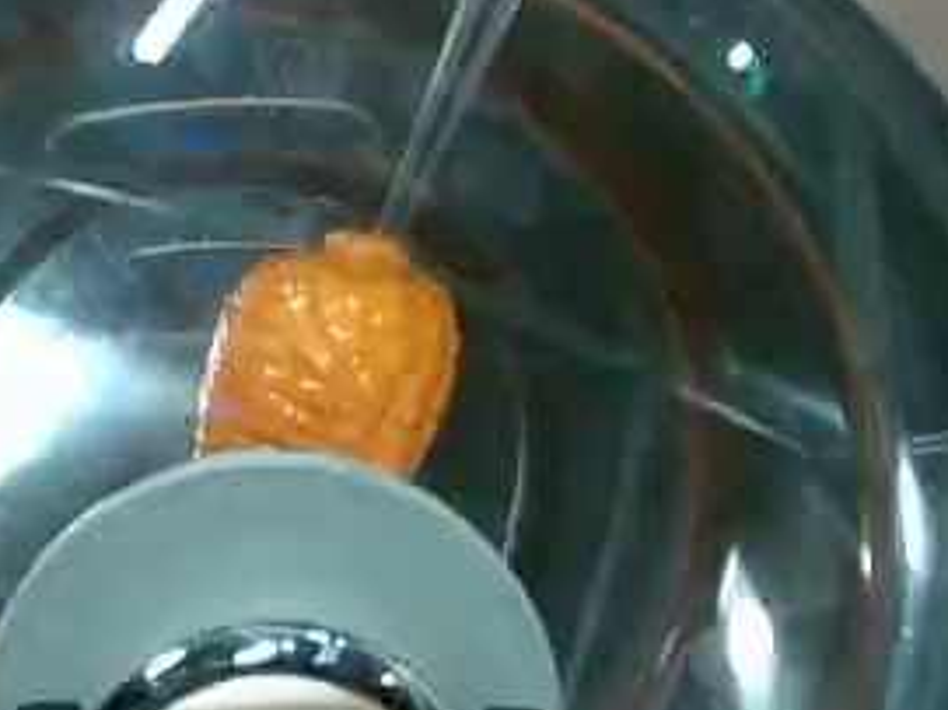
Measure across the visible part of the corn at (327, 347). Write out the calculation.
Real size ~ 4.5 cm
Endpoints: (215, 337), (463, 360)
Size in the image = sqrt((463 - 215)**2 + (360 - 337)**2) = 249 px
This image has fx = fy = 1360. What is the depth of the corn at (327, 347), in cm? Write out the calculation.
Distance = focal length * real size / size in the image = 1360 * 4.5 / 249 = 24.6 cm
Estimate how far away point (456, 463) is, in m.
0.27
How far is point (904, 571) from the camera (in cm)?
21.1
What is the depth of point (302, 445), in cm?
23.6
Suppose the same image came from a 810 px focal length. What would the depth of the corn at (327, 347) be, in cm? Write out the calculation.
Distance = focal length * real size / size in the image = 810 * 4.5 / 249 = 14.6 cm
